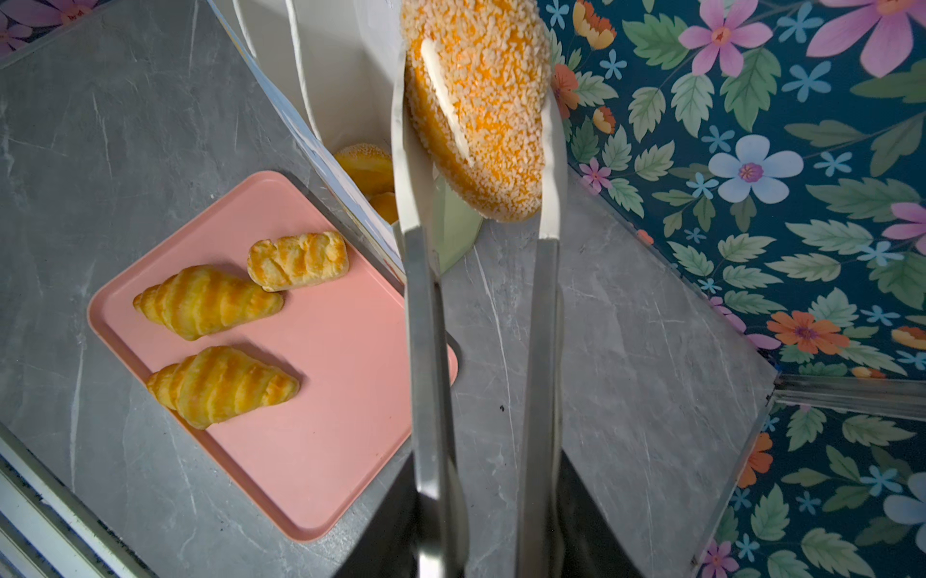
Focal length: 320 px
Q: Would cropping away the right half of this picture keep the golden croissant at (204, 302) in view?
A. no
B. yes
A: B
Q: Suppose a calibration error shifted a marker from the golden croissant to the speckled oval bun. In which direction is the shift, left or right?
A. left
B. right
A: B
